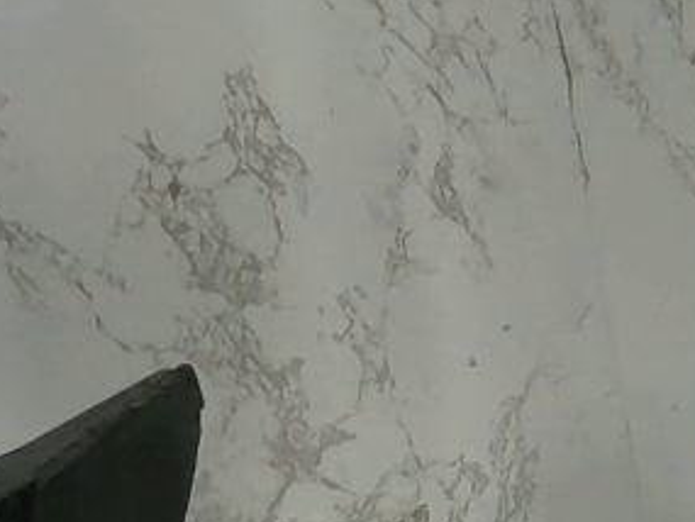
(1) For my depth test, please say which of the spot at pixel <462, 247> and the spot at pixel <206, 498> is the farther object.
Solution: the spot at pixel <462, 247>
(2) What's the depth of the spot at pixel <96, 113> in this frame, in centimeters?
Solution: 35.5 centimetres
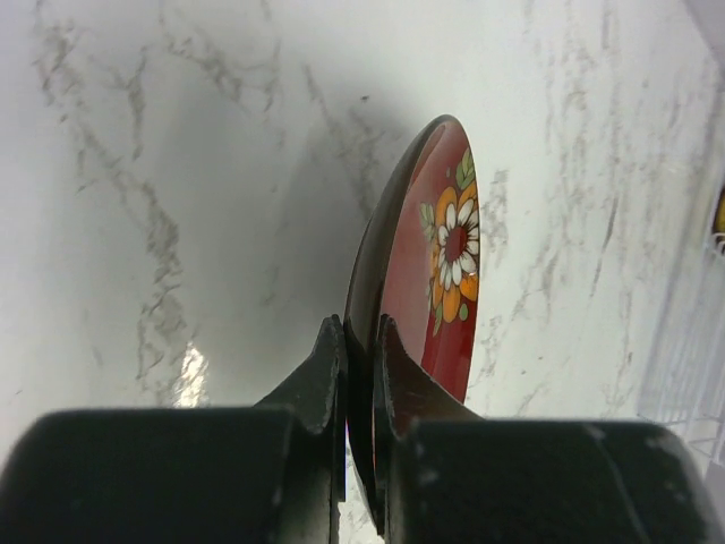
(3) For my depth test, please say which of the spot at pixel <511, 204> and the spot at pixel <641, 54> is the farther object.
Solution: the spot at pixel <641, 54>
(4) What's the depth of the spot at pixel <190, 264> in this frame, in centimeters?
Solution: 17.0 centimetres
